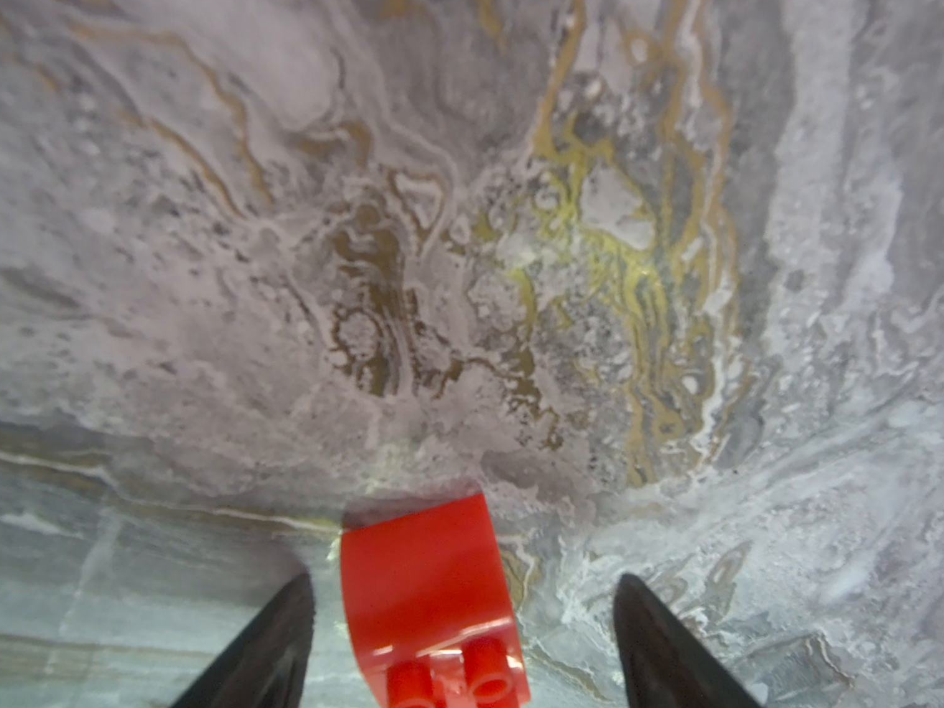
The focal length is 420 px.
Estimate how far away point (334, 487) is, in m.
0.084
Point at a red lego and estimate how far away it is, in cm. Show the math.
Location: (434, 634)
Endpoints: (353, 648), (512, 608)
Apparent span = sqrt((512 - 353)^2 + (648 - 608)^2) = 164 px
Physical span ≈ 3.2 cm
Distance from the camera = focal length * physical span / apparent span = 420 * 3.2 / 164 = 8.2 cm
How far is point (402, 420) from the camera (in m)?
0.079
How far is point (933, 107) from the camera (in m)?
0.069
